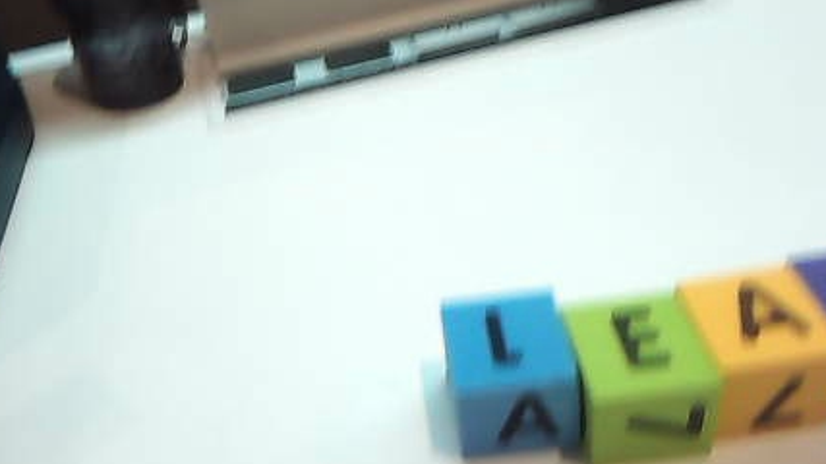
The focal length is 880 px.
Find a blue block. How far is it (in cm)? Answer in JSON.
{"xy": [511, 360], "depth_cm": 35.7}
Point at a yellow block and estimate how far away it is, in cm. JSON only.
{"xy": [776, 347], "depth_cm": 34.4}
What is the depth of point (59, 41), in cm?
71.1
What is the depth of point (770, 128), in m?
0.531
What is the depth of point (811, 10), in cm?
62.7
